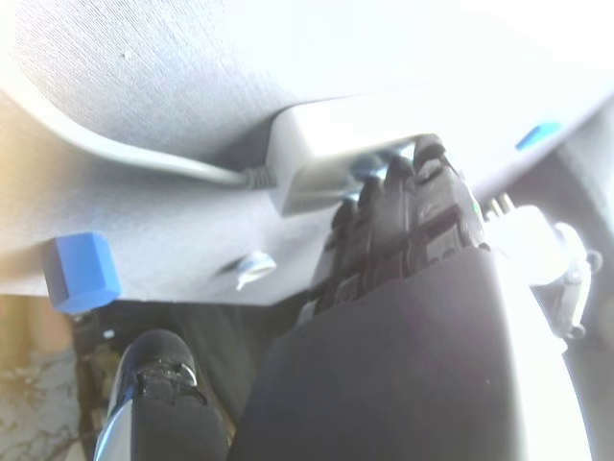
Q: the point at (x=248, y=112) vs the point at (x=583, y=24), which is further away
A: point at (x=583, y=24)
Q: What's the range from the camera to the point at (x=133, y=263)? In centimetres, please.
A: 24.7
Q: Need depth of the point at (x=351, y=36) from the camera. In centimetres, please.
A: 12.6
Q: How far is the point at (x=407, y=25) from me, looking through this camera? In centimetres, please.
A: 13.3
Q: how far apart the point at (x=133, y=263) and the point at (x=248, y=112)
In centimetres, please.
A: 17.3
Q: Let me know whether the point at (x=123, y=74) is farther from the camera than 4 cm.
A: Yes.
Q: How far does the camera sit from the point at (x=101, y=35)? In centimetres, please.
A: 8.5
